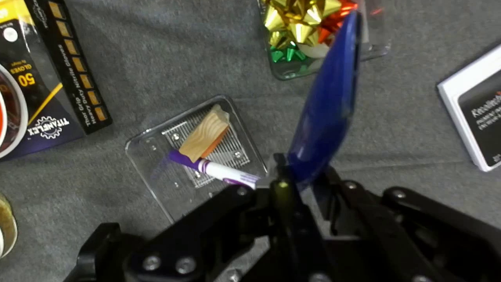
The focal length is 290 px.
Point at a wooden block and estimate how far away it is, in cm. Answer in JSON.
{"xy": [200, 143], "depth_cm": 27.0}
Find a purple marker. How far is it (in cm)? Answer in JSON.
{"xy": [228, 174], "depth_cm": 27.0}
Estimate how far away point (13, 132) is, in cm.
24.9
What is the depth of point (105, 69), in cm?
29.9
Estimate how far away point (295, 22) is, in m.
0.214
